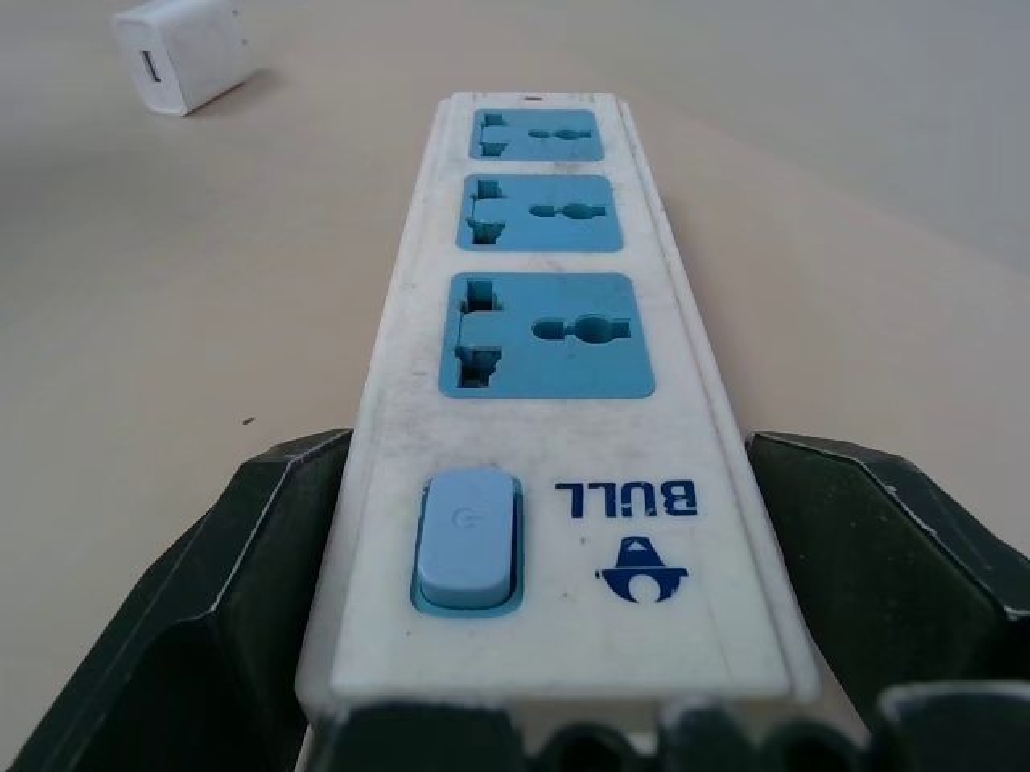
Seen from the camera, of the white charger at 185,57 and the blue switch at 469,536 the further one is the white charger.
